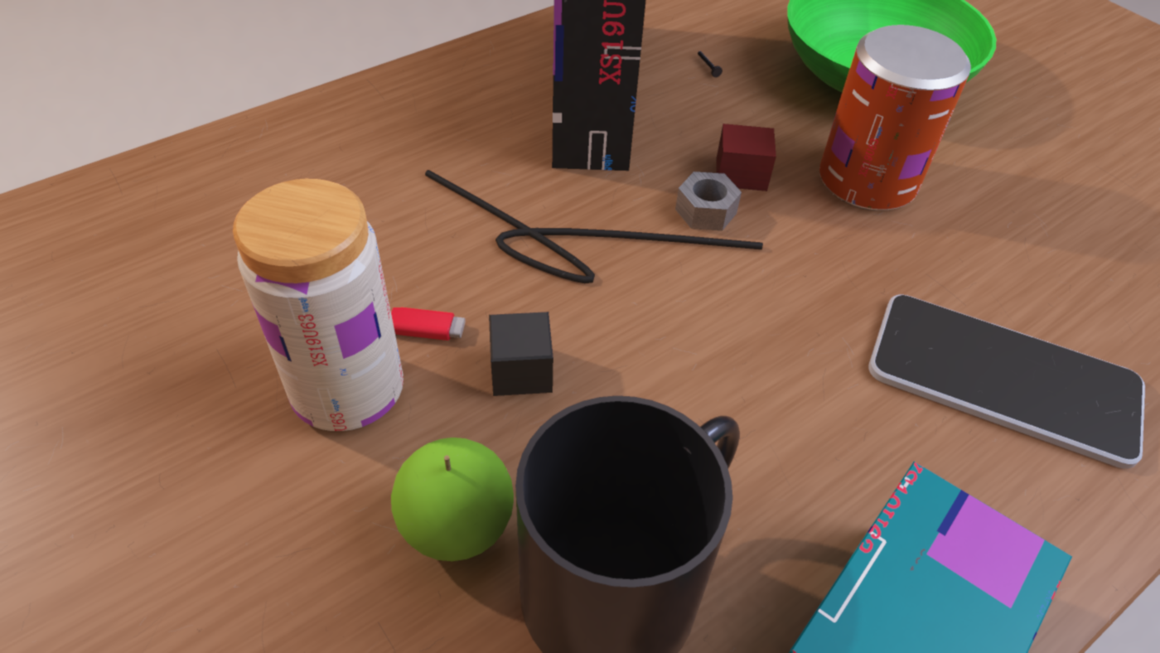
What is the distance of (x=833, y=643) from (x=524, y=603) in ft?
0.454

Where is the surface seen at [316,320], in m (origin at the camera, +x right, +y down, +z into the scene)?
(-0.126, -0.003, 0.410)

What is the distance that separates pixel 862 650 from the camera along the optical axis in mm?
347

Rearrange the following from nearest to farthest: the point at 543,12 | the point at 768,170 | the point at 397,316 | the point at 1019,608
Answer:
the point at 1019,608 < the point at 397,316 < the point at 768,170 < the point at 543,12

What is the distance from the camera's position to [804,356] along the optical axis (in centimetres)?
53.5

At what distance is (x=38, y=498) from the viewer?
45.4 centimetres

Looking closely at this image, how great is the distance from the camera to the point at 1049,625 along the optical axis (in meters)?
0.428

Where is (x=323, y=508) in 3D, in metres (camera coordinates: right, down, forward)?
(-0.136, 0.097, 0.456)

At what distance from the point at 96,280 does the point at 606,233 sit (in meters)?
0.336

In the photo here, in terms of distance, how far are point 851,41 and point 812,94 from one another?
91 millimetres

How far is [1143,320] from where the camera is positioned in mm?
566

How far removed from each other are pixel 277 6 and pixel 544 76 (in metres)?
1.489

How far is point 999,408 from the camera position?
0.504 m

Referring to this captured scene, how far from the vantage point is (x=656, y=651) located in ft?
1.255

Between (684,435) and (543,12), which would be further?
(543,12)

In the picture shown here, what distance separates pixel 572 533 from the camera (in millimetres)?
447

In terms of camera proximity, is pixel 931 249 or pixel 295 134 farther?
pixel 295 134

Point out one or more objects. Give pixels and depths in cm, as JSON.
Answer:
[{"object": "mug", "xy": [621, 523], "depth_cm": 45.1}, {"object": "bolt", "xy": [714, 69], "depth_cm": 72.7}]
